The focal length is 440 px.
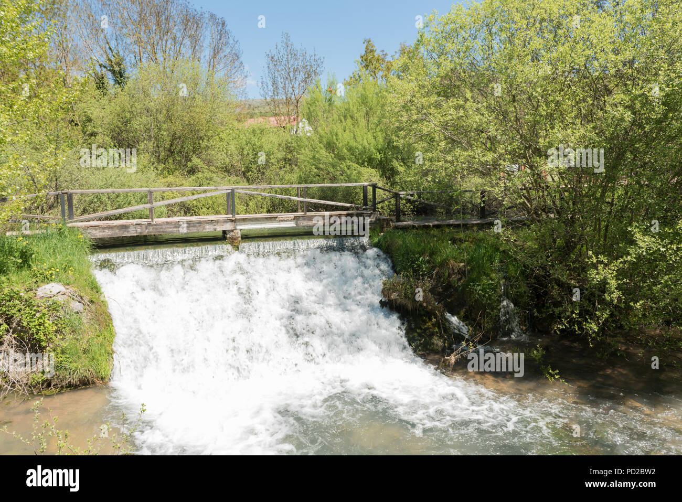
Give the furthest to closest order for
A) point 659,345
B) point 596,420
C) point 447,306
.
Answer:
1. point 447,306
2. point 659,345
3. point 596,420

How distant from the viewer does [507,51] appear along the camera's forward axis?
8469 millimetres

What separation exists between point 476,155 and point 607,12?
337 cm

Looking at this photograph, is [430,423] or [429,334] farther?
[429,334]

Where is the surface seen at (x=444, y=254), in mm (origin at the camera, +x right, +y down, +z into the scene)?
(2476, 88, 10523)

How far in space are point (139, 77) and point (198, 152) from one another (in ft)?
12.8

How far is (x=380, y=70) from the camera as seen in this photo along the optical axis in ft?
97.2

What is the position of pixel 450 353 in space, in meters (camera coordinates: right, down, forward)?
(2.28, 2.14, 9.12)

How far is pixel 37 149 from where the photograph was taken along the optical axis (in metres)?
13.9

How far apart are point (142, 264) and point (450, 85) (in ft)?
26.7

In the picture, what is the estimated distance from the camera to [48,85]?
1620 cm

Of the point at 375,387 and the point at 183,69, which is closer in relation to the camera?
the point at 375,387

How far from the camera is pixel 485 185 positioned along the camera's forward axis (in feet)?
30.3

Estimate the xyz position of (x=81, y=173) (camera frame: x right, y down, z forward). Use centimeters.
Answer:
(-815, -242, 1374)

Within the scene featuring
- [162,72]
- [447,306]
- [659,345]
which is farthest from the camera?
[162,72]

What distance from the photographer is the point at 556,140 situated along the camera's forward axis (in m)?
7.65

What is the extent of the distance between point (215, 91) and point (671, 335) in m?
19.8

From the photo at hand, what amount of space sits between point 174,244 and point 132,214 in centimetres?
453

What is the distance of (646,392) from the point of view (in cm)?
727

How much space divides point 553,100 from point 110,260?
31.1ft

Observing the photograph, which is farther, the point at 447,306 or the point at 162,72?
the point at 162,72

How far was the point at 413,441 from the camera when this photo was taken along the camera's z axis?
624cm

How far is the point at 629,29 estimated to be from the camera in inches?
301
